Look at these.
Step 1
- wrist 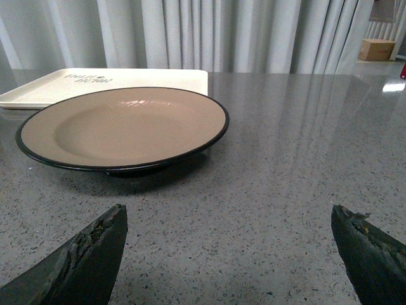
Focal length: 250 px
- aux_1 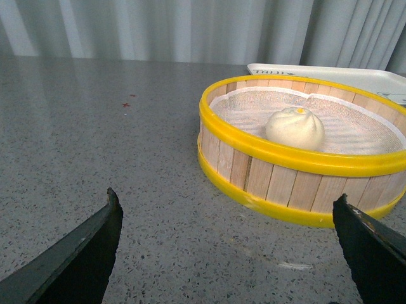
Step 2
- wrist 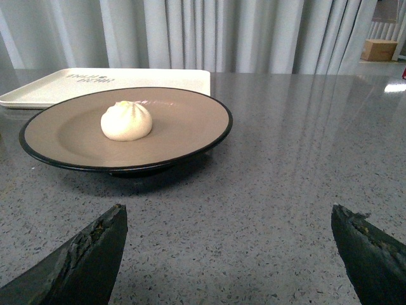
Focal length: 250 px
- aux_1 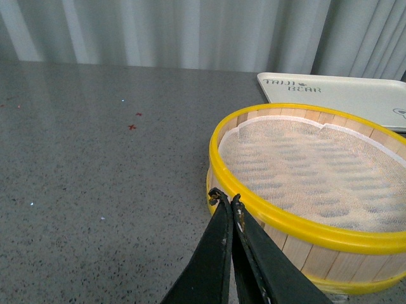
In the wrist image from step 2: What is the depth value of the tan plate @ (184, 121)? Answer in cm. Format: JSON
{"value_cm": 32.9}
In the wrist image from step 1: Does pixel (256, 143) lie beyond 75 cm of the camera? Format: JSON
{"value": false}
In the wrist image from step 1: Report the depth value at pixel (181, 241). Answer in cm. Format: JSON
{"value_cm": 19.4}
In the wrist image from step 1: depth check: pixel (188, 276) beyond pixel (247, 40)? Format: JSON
{"value": false}
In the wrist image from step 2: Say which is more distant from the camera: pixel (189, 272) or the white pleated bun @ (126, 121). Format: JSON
{"value": "white pleated bun @ (126, 121)"}
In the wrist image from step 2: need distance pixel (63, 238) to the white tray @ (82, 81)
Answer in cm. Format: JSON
{"value_cm": 49.1}
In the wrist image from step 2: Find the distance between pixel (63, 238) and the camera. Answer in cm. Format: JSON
{"value_cm": 19.5}
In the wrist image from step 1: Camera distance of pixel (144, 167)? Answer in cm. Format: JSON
{"value_cm": 19.8}
